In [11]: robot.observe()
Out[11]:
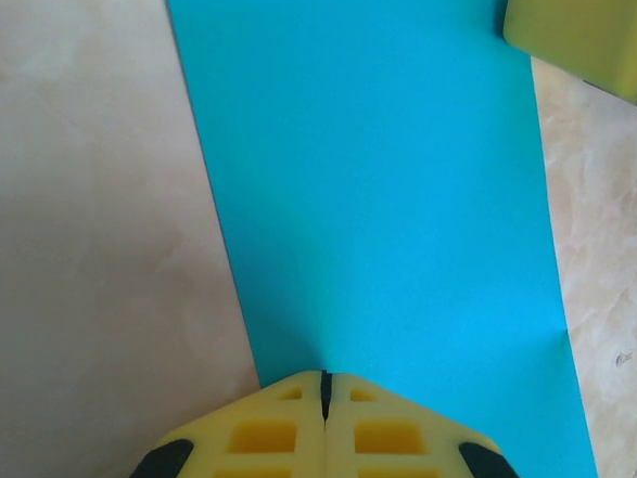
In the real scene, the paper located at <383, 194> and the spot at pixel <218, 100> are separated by 4.2 centimetres, point to point.
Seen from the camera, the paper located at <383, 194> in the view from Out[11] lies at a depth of 9.8 centimetres.
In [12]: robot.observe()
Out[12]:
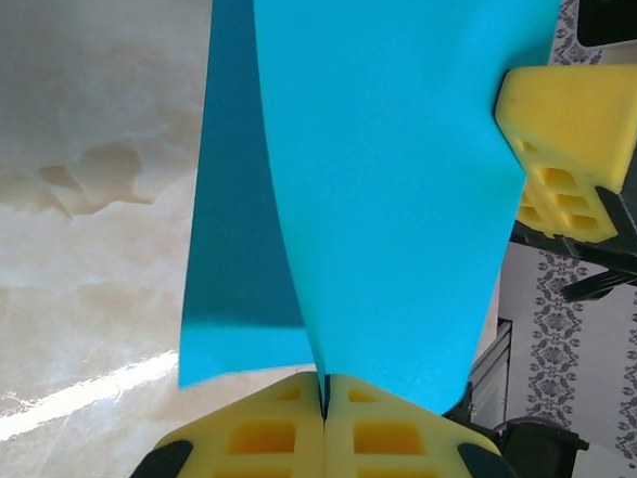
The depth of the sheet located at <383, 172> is 10.7 centimetres.
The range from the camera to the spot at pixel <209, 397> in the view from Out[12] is 23.0 centimetres.
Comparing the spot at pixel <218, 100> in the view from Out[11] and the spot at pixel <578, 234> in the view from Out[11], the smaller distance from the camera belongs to the spot at pixel <218, 100> in the view from Out[11].
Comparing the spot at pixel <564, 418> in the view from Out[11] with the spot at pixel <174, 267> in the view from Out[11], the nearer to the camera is the spot at pixel <174, 267> in the view from Out[11].
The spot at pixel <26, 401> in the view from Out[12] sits 16.1 centimetres from the camera.
